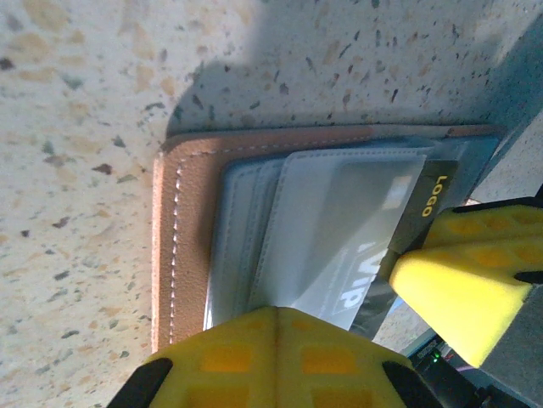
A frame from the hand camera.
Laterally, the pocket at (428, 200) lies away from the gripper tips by 5.2 centimetres to the right.
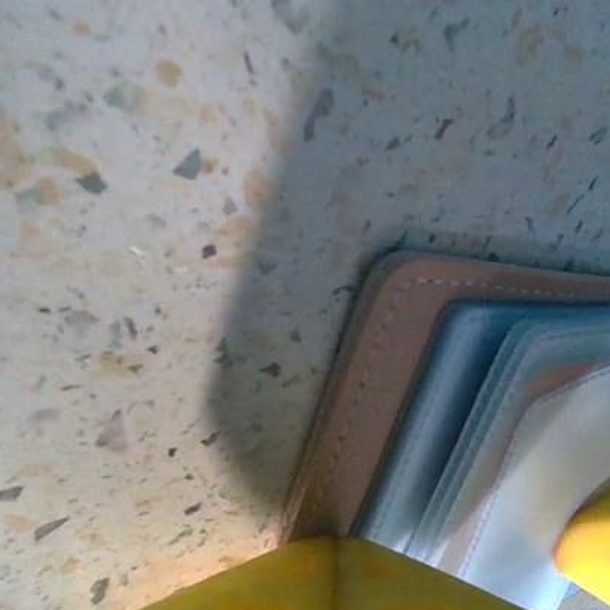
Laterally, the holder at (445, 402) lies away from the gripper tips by 1.6 centimetres to the right.
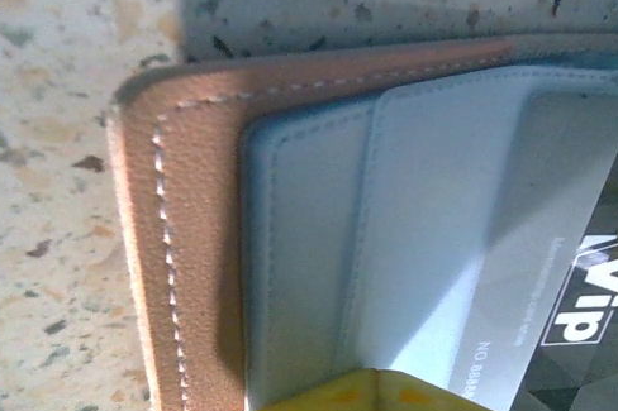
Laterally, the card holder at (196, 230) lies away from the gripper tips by 2.2 centimetres to the left.
